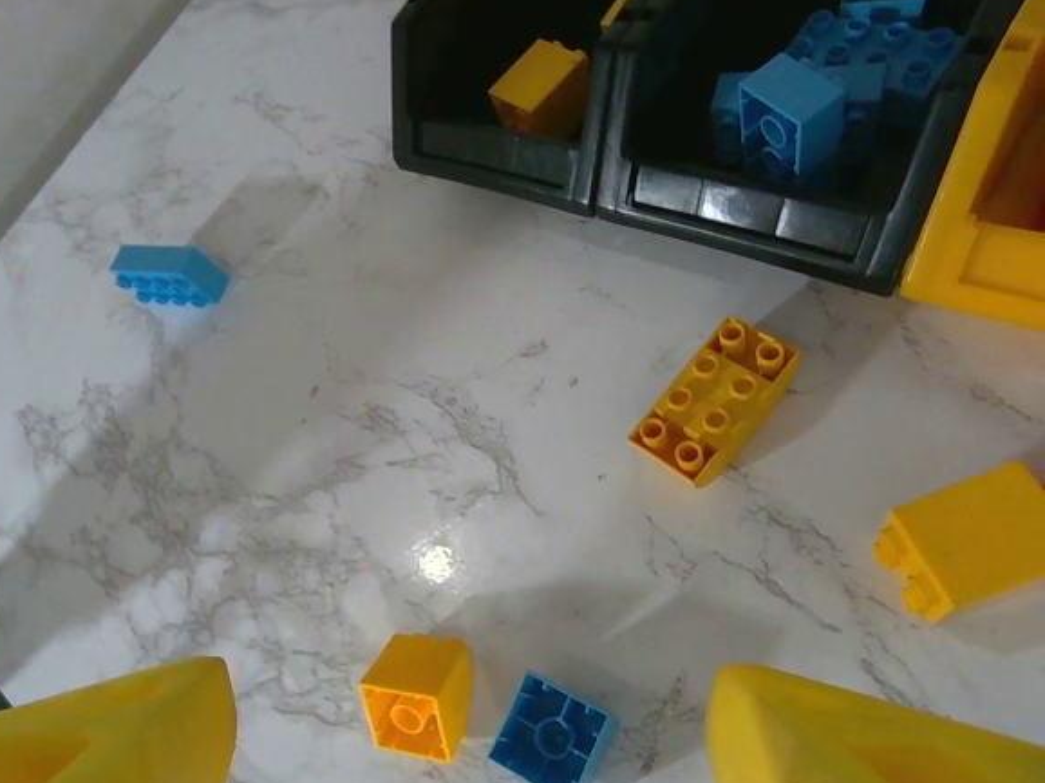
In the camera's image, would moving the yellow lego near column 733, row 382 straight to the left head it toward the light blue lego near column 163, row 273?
yes
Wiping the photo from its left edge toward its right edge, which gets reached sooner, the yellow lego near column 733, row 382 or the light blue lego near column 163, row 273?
the light blue lego
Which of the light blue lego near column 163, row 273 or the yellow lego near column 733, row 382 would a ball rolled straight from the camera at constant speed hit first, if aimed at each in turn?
the yellow lego
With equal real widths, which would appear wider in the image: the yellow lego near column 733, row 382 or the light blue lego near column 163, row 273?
the yellow lego
